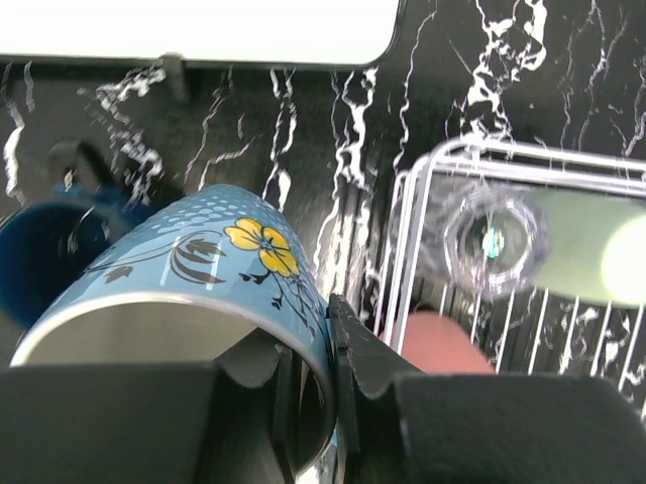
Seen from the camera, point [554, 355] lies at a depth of 36.9 centimetres.
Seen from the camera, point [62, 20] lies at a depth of 23.2 centimetres.
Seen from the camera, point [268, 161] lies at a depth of 30.5 centimetres.
